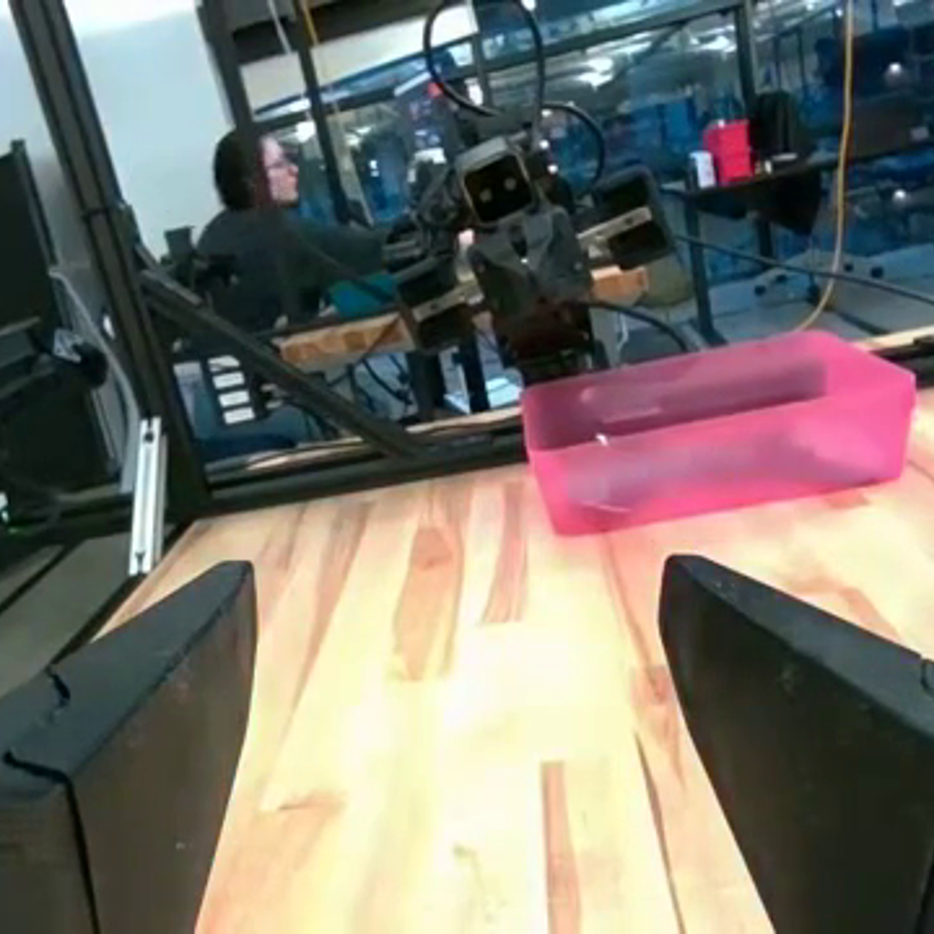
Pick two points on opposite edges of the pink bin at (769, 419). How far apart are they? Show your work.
Actual span ≈ 24.6 cm
Edges: (532, 464), (915, 394)
Span in pixels = √((915 - 532)² + (464 - 394)²) = 389 px
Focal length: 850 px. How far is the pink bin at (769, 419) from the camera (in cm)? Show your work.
Depth = focal length × actual span / span in pixels = 850 × 24.6 / 389 = 53.8 cm
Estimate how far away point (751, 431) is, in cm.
55.0
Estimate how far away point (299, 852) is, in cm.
36.2
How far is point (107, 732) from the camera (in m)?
0.064
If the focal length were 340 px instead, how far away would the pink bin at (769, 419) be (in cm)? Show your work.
Depth = focal length × actual span / span in pixels = 340 × 24.6 / 389 = 21.5 cm
